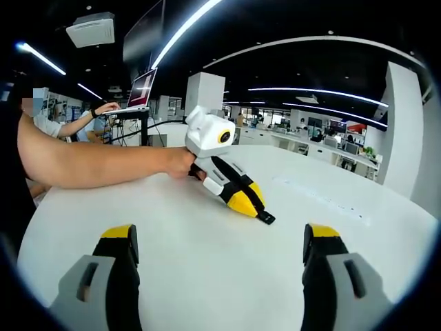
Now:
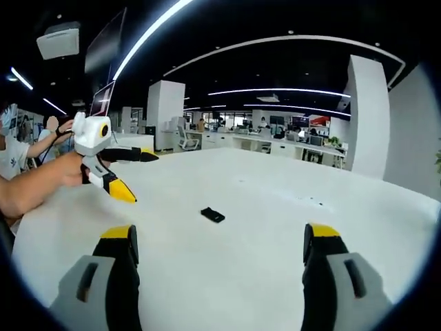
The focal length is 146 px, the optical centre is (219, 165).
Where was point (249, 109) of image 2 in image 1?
[288, 109]
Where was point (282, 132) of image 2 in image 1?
[319, 135]
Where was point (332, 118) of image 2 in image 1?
[368, 126]
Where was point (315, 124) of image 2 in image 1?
[352, 131]
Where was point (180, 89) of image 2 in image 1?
[220, 82]
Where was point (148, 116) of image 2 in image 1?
[186, 107]
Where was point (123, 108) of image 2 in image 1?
[161, 97]
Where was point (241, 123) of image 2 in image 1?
[279, 122]
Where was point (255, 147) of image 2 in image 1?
[292, 148]
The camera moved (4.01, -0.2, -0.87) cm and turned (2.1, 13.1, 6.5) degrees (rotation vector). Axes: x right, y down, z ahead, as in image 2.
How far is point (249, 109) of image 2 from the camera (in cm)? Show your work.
Match in image 1: (288, 109)
Lens distortion: too large to triangulate
Depth: about 490.9 cm
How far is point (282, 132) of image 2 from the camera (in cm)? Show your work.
Match in image 1: (319, 135)
Lens distortion: too large to triangulate
Depth: about 458.8 cm
